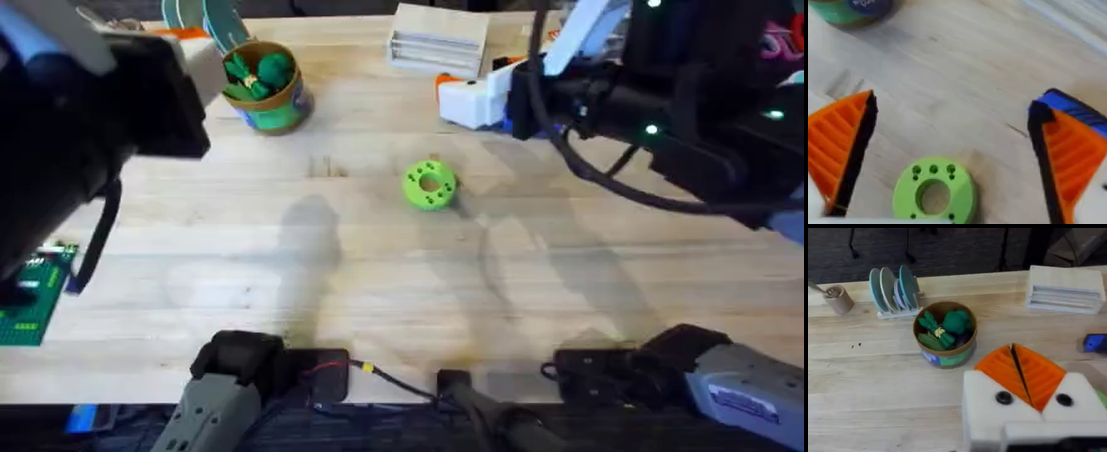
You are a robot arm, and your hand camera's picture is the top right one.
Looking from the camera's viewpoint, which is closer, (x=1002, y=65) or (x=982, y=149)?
(x=982, y=149)

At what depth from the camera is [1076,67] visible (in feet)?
1.38

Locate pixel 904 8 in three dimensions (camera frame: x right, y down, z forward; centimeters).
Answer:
(-8.0, -15.5, 51.2)

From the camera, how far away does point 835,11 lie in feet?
1.50

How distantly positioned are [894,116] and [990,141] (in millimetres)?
126

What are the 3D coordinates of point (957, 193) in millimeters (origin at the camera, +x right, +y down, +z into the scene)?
(0, 84, 368)

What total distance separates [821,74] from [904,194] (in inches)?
8.90

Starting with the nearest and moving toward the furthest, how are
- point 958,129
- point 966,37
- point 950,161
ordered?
point 950,161, point 958,129, point 966,37

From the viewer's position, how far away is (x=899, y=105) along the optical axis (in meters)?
0.45

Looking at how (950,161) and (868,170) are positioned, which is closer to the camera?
(950,161)

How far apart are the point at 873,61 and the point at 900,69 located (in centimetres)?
4.4

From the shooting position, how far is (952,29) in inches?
18.84

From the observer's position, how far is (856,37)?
0.51 meters

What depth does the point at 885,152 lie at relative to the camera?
16.62 inches

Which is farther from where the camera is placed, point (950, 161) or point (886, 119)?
point (886, 119)

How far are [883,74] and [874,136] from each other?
0.09 metres

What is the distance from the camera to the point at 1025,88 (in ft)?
1.38

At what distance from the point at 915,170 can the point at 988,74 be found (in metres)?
0.15

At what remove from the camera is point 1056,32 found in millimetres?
445

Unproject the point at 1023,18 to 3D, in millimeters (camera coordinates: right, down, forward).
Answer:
(87, -125, 463)

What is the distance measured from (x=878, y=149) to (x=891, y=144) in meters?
0.02

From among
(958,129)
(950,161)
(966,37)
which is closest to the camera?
(950,161)

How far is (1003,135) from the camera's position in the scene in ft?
1.32
